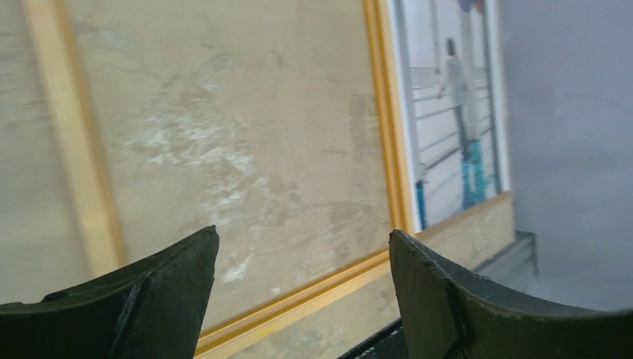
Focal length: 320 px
In the comparison between pixel x=317, y=239 and pixel x=575, y=203, the closer to the camera is pixel x=317, y=239.
When pixel x=485, y=250 and pixel x=584, y=333 are compared by camera distance, the farther is pixel x=485, y=250.
Seen from the camera, of pixel x=234, y=307 and pixel x=443, y=128 the further one is pixel x=443, y=128.
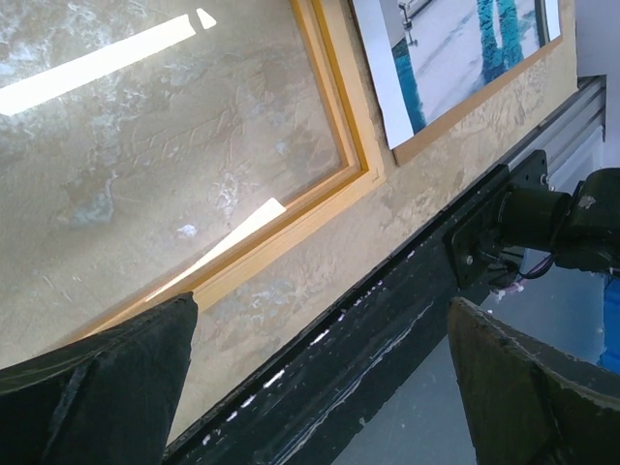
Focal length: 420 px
In the comparison between pixel x=530, y=383 and pixel x=364, y=291, the closer to the camera is pixel x=530, y=383.
When pixel x=137, y=72 and pixel x=405, y=292 are compared by camera distance, the farther is pixel x=405, y=292.
Seen from the camera, of pixel x=224, y=320 and pixel x=527, y=252 the further one is pixel x=527, y=252.
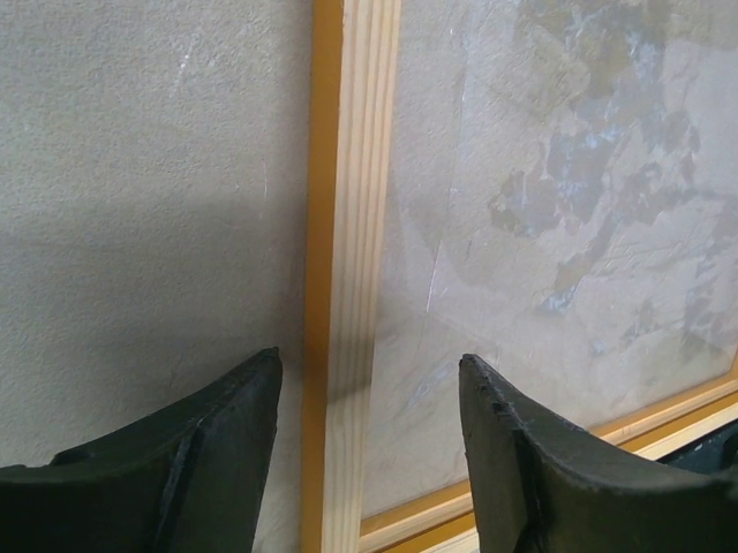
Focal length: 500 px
In the comparison between pixel x=83, y=474 and pixel x=582, y=203, the closer to the camera is pixel x=83, y=474.
When pixel x=83, y=431 and pixel x=303, y=355 are compared by camera distance, the farther is pixel x=303, y=355.
Seen from the camera, of pixel x=623, y=206 and pixel x=2, y=381 the further one is pixel x=623, y=206.
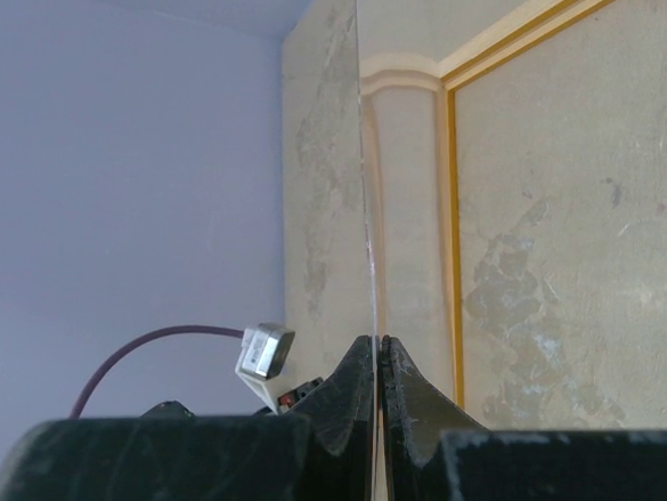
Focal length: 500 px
In the comparison between pixel x=60, y=81 and pixel x=629, y=309, the closer to the camera is pixel x=629, y=309.
When pixel x=569, y=392 and pixel x=275, y=308 are compared by camera distance, the farther is pixel x=275, y=308.
Seen from the camera, of pixel x=15, y=287 and pixel x=456, y=247 the further one is pixel x=15, y=287.
